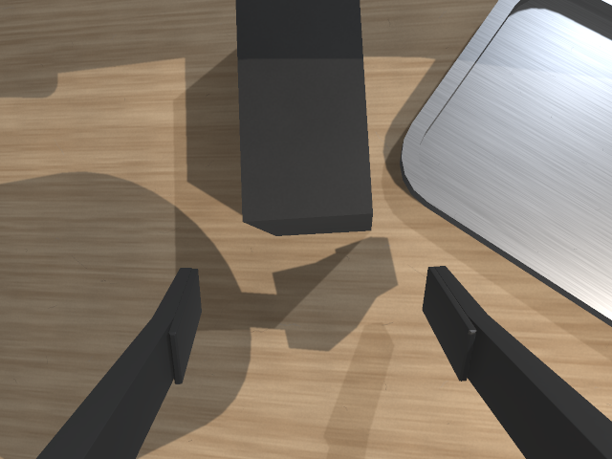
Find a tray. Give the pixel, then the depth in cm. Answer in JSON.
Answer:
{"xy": [572, 157], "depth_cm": 17.8}

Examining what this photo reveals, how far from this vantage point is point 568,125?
7.04 inches

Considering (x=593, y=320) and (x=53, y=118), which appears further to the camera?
(x=53, y=118)

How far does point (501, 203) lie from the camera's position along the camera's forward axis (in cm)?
17.9

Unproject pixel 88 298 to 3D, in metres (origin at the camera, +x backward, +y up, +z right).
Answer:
(-0.201, -0.031, -0.099)

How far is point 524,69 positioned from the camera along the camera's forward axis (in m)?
0.183

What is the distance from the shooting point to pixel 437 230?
0.184 metres

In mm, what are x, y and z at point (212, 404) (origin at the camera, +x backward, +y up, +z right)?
(-189, -74, -39)

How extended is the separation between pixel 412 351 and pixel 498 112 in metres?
0.100

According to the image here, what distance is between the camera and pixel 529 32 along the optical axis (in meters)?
0.184

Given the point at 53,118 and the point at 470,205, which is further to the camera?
the point at 53,118

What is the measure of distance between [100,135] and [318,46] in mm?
121

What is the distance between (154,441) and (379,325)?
0.353 feet

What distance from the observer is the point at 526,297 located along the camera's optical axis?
177 millimetres

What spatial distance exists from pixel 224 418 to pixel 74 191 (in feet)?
0.405

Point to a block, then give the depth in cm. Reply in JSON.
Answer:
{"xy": [303, 117], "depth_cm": 14.1}

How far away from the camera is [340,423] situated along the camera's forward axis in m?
0.182

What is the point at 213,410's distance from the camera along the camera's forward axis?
0.189m
